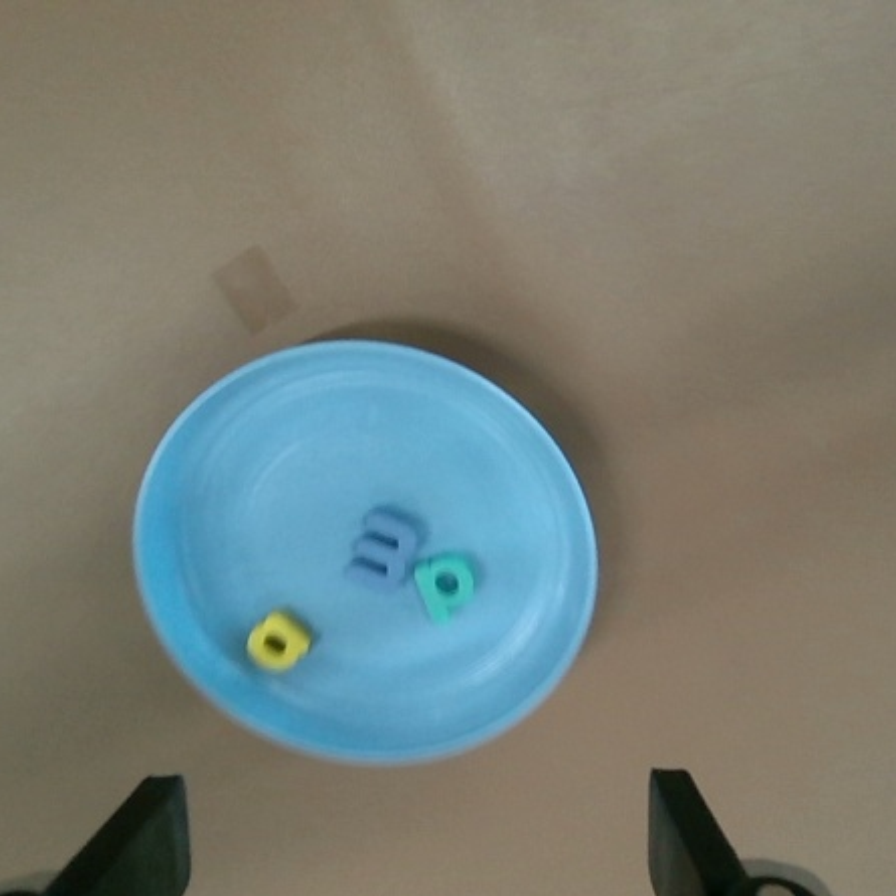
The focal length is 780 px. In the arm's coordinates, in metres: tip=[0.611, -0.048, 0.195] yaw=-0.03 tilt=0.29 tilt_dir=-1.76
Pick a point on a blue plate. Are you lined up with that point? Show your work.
Blue plate: pixel (325, 433)
Spot straight below the gripper: (466, 478)
Gap right in the image ≈ -0.060 m
Gap up in the image ≈ 0.020 m
Image right, in the arm's axes = (cos(yaw), sin(yaw)) = (cos(-0.03), sin(-0.03)) = (1.000, -0.030)
Image up, in the arm's axes = (-sin(yaw), cos(yaw)) = (0.030, 1.000)
Move = gap right × image right + gap up × image up = -0.060 × (1.000, -0.030) + 0.020 × (0.030, 1.000) = (-0.059, 0.022) m
New position = tip + move = (0.611, -0.048) + (-0.059, 0.022) = (0.552, -0.026) m
Length of the move = √((-0.059)² + 0.022²) = 0.063 m
Lined up (within 0.02 m)? 0.063 ≥ 0.02, so no
